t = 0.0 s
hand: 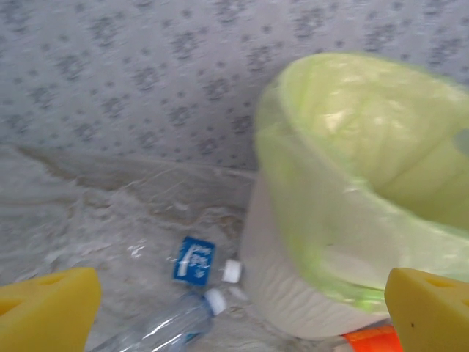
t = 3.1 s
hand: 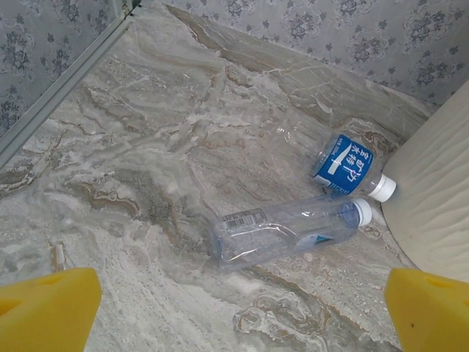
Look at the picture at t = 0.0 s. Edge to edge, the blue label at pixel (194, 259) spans 4 cm.
